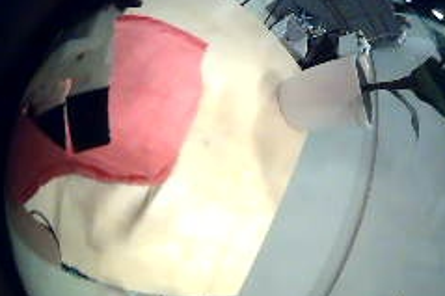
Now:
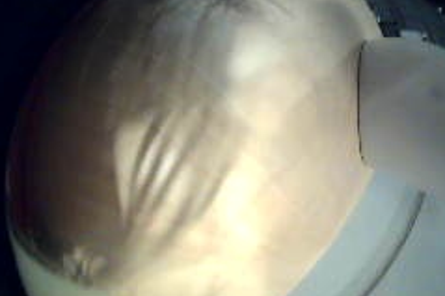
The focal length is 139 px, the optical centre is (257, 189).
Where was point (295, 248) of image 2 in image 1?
[269, 157]
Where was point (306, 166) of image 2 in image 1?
[263, 126]
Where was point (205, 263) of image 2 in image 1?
[242, 148]
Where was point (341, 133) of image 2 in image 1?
[274, 117]
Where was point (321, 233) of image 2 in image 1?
[280, 156]
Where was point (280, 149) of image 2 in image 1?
[255, 121]
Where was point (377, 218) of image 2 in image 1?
[343, 181]
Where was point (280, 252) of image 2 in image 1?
[263, 155]
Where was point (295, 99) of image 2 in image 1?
[257, 110]
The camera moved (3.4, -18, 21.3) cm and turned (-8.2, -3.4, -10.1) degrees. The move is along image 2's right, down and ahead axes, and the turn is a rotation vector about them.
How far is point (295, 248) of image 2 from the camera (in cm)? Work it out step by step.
Match in image 1: (269, 157)
Lens distortion: small
With the camera's turn undone = (269, 157) rotated by (8.2, 3.4, 10.1) degrees = (286, 138)
Shift in y = 138 − 248 = -110 px
Pixels from centre = 138 − 189 = -51 px
Depth = (focal length × move down − pixels from centre × move ahead) / shift = (139 × (-18) − (-51) × 21.3) / (-110) = (-2502 − (-1086.3)) / (-110) = -1415.7 / (-110) = 12.9 cm
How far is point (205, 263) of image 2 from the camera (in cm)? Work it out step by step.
Match in image 1: (242, 148)
Lens distortion: too large to triangulate
Estimated depth ≈ 7.3 cm
